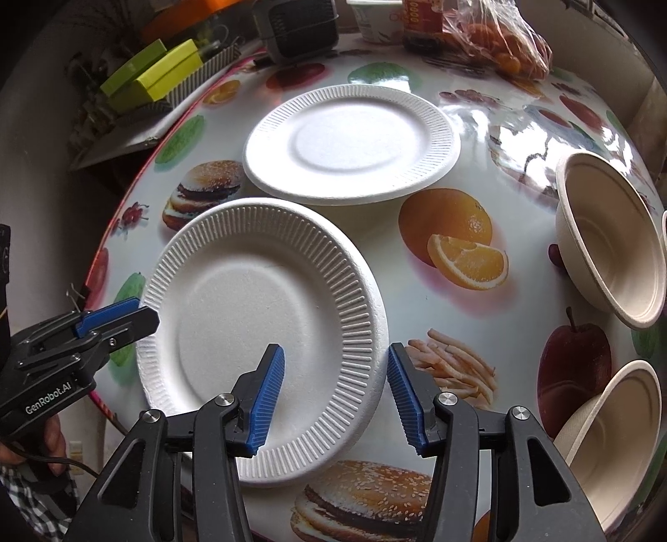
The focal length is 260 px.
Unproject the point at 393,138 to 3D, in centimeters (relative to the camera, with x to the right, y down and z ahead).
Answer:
(4.9, -11.9, 18.2)

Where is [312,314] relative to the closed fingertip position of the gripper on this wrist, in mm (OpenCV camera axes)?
(-12, -20, 10)

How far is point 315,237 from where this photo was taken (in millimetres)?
136

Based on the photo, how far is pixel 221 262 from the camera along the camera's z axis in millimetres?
160

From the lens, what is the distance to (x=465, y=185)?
16.1cm

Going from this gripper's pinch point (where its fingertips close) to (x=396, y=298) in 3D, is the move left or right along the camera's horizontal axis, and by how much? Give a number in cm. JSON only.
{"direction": "right", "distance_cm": 3.5}

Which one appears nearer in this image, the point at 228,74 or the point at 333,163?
the point at 333,163

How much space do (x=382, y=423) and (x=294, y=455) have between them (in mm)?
50

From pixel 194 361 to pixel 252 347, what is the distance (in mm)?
47

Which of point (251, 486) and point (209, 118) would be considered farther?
point (209, 118)

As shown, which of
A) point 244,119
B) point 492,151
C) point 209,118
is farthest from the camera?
point 209,118

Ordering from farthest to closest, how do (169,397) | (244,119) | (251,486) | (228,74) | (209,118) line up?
(228,74), (209,118), (244,119), (169,397), (251,486)

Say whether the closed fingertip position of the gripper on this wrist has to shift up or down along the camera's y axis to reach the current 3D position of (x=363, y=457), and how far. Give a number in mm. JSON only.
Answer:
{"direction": "down", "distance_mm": 60}

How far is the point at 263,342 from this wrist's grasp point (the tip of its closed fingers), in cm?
4.3

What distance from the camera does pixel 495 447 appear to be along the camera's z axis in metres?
0.061

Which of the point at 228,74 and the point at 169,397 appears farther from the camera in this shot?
the point at 228,74

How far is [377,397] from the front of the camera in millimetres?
112

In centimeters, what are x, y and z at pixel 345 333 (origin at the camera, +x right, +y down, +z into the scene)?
(0.6, 2.5, 12.9)

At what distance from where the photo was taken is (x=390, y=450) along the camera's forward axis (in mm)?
118

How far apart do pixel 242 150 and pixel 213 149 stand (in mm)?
44

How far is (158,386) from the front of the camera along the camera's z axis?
0.451 feet

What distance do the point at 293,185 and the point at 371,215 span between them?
0.055 m

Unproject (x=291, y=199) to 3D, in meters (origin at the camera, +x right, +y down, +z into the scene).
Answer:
(-0.026, -0.053, 0.153)

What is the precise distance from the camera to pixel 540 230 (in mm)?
139

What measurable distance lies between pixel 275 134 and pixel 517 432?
0.832 feet

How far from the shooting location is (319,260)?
0.457 ft
